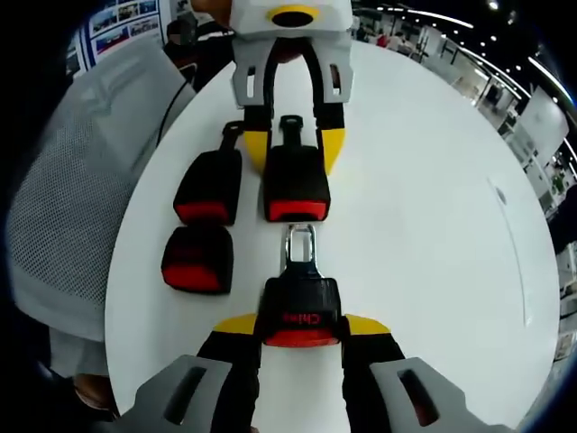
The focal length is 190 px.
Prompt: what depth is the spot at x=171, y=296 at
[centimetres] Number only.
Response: 13.0

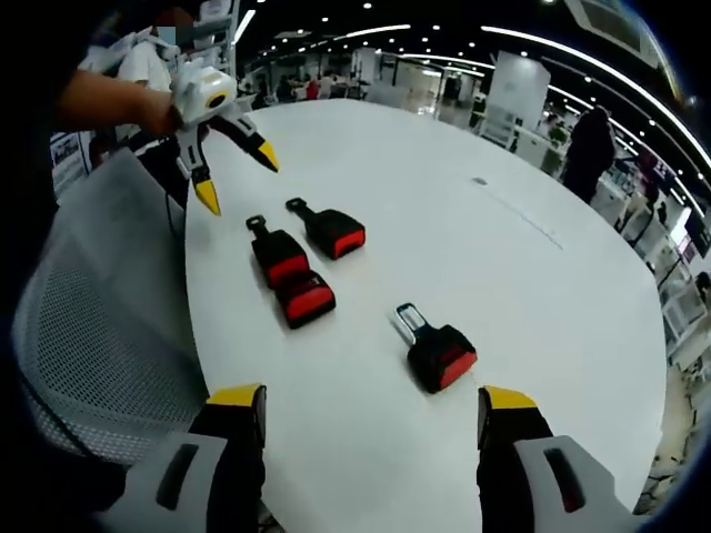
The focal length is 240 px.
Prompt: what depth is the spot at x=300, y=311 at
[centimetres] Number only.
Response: 20.5

